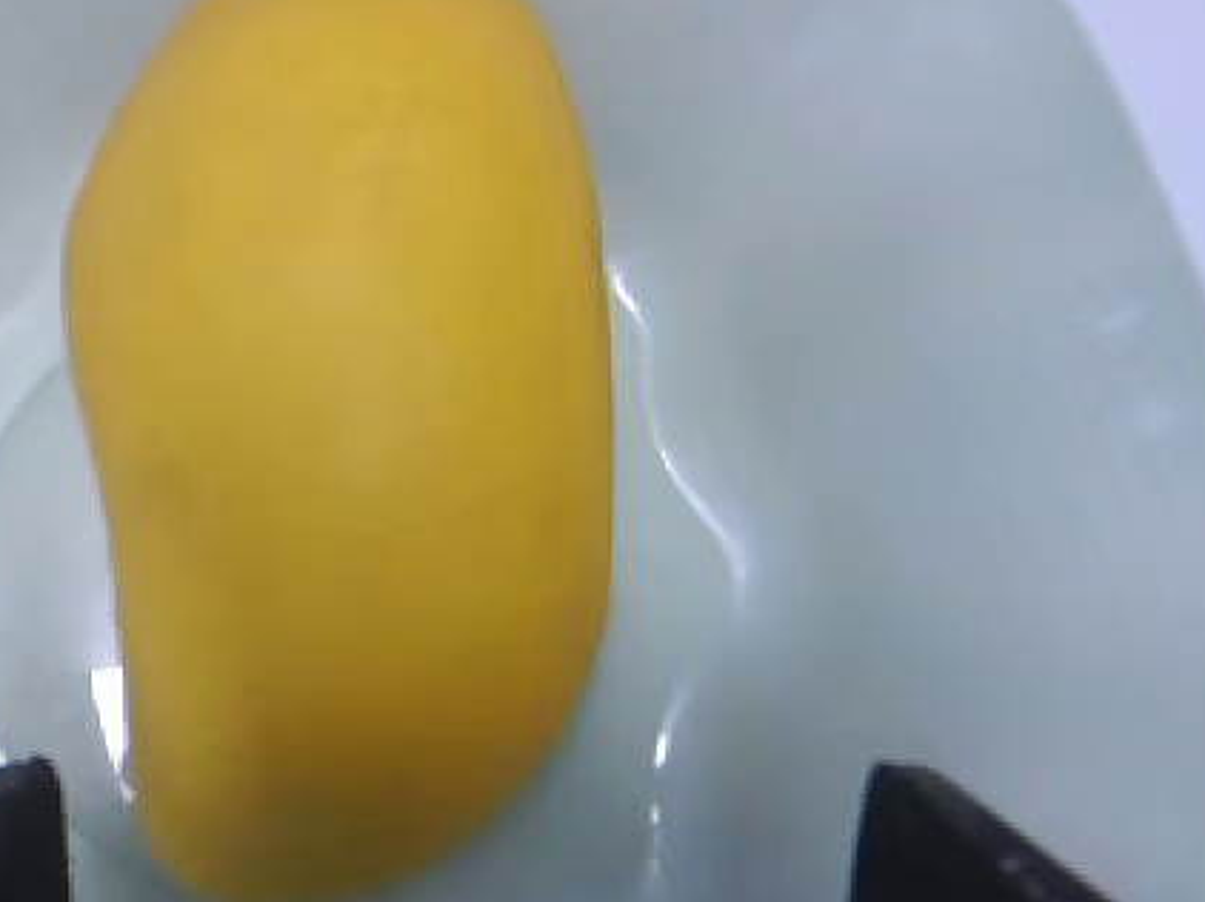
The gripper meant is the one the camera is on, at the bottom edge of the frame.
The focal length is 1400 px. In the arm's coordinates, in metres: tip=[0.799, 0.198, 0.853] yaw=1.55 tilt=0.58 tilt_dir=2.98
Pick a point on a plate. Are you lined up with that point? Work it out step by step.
Plate: pixel (997, 284)
Going straight down, the gripper lands at: (423, 844)
Gap right in the image: about 0.064 m
Gap up in the image: about 0.062 m
Image right, in the arm's axes = (cos(yaw), sin(yaw)) = (cos(1.55), sin(1.55)) = (0.021, 1.000)
Image up, in the arm's axes = (-sin(yaw), cos(yaw)) = (-1.000, 0.021)
Move = gap right * image right + gap up * image up = 0.064 * (0.021, 1.000) + 0.062 * (-1.000, 0.021) = (-0.061, 0.065) m
New position = tip + move = (0.799, 0.198) + (-0.061, 0.065) = (0.738, 0.263) m
Distance to move = sqrt((-0.061)^2 + 0.065^2) = 0.089 m
Lined up (within 0.02 m)? 0.089 >= 0.02, so no
